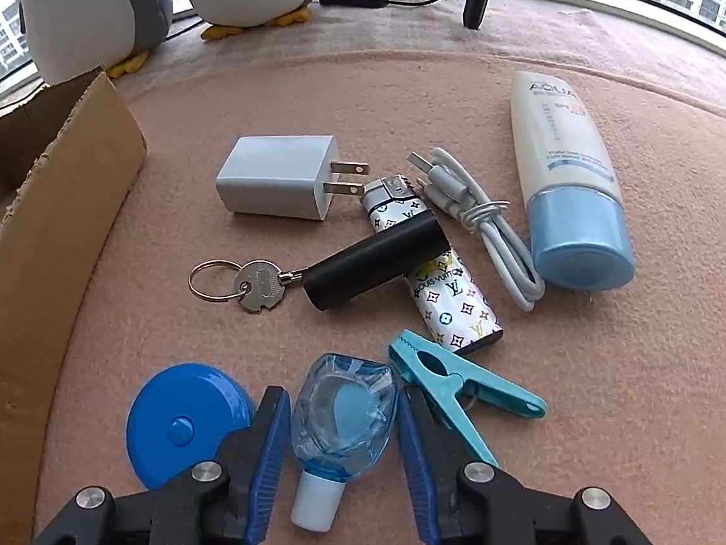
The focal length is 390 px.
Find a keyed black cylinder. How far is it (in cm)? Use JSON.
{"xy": [395, 251], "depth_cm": 12.9}
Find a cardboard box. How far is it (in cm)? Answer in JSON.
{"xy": [37, 260], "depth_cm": 12.7}
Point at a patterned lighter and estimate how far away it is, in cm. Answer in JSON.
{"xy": [459, 317], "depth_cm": 12.7}
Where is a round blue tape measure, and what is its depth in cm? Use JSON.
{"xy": [189, 406], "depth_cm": 12.0}
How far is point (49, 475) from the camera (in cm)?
12.4
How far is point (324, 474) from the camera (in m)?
0.106
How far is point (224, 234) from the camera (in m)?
0.172
